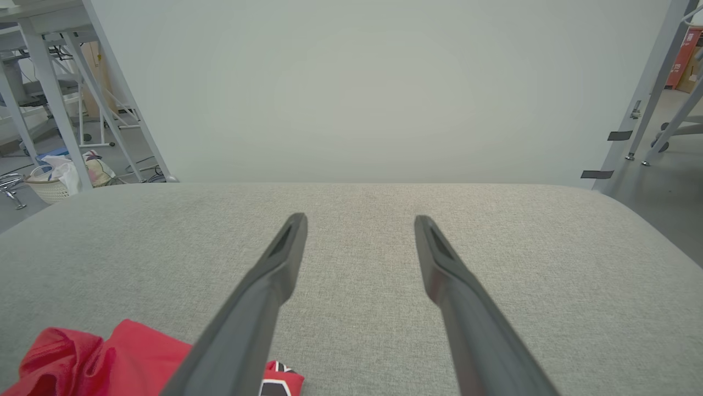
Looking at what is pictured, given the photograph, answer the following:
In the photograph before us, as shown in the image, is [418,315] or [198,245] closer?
[418,315]

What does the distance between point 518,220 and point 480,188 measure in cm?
10.0

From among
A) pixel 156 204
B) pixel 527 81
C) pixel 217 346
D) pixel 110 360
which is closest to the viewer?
pixel 217 346

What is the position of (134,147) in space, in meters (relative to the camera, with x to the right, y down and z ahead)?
(-1.588, -0.357, 1.951)

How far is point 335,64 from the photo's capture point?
58.1 cm

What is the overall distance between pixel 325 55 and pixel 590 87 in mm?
539

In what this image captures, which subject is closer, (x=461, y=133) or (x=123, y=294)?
(x=123, y=294)

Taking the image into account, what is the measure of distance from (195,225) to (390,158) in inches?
17.98

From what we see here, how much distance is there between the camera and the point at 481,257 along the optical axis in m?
0.31

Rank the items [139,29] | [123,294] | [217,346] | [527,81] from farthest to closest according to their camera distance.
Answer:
[139,29]
[527,81]
[123,294]
[217,346]

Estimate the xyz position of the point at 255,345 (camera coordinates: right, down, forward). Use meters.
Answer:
(-0.022, 0.035, 0.063)

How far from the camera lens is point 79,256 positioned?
1.181 ft

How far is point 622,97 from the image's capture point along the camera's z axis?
51.4cm

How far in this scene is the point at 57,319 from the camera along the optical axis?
0.902 feet

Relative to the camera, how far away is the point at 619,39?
465mm

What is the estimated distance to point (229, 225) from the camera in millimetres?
390

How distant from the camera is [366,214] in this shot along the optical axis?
1.283 feet

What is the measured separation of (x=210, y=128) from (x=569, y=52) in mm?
838

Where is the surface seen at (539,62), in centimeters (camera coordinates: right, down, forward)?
(36.7, -25.9, 51.0)

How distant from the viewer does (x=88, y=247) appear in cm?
37.4

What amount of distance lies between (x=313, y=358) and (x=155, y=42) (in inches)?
30.64

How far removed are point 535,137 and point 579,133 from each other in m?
0.09

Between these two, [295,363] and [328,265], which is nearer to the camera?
[295,363]
